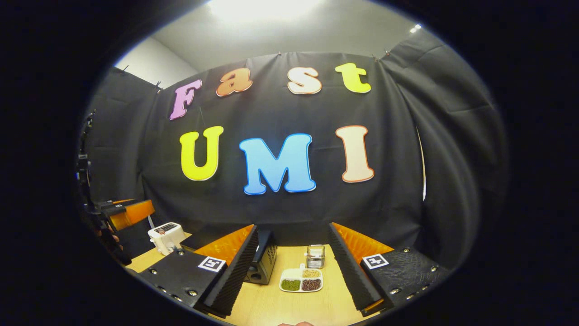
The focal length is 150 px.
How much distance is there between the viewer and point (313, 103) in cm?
62.6

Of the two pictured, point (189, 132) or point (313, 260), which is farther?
point (189, 132)

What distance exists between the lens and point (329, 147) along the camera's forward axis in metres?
0.63

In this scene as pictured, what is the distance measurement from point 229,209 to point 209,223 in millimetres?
189

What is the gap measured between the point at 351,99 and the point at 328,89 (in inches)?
5.18

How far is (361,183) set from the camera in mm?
622

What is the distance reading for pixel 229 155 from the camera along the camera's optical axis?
2.118 ft

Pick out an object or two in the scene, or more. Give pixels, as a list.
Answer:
- white toaster-looking appliance [166,235]
- small glass jar [315,256]
- white three-compartment plastic tray [301,280]

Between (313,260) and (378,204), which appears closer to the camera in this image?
(313,260)

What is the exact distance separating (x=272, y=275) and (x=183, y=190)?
691 mm

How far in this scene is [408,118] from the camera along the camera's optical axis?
568 millimetres

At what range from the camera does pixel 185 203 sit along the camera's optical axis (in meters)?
0.66

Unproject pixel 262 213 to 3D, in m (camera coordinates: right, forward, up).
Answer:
(-0.134, 0.649, -0.251)

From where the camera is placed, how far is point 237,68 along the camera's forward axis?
64.6cm

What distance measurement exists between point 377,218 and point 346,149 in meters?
0.45

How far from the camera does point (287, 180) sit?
0.64m

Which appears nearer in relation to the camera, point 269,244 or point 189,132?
point 269,244

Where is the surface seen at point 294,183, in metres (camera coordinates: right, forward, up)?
(0.017, 0.633, -0.083)
